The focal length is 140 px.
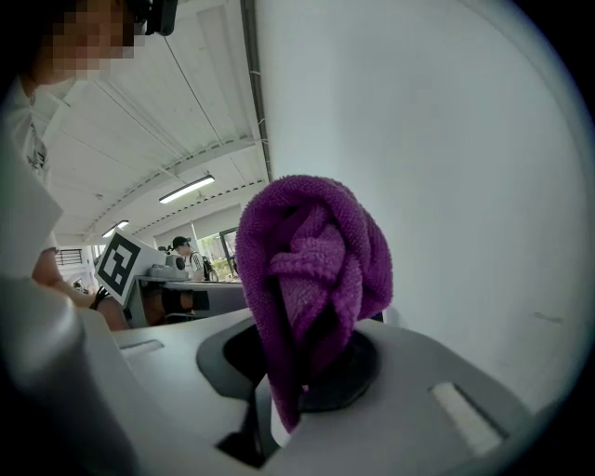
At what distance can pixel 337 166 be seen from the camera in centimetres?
46.1

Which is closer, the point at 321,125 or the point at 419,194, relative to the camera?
the point at 419,194

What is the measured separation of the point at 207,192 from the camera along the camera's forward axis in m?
3.615

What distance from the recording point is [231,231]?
4537 millimetres

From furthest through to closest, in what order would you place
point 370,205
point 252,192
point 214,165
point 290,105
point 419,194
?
point 252,192, point 214,165, point 290,105, point 370,205, point 419,194

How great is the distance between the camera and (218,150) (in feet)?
6.603

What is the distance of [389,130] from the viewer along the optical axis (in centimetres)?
21.2

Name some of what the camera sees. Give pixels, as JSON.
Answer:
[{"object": "cloth", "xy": [310, 270]}]

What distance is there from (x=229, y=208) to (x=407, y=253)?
501.7 centimetres

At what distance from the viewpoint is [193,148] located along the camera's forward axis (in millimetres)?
1769

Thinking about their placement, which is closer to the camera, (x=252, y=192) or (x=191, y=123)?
(x=191, y=123)

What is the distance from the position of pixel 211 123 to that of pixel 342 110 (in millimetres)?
2162

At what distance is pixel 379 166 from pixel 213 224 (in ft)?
17.029

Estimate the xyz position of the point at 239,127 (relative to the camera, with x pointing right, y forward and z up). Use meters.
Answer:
(-0.907, 1.775, 1.696)

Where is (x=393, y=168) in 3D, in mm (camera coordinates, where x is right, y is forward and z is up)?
(201, 243, 142)

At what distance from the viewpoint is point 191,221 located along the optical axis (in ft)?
14.099

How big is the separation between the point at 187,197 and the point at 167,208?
966mm

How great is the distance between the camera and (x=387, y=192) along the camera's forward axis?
28.7cm
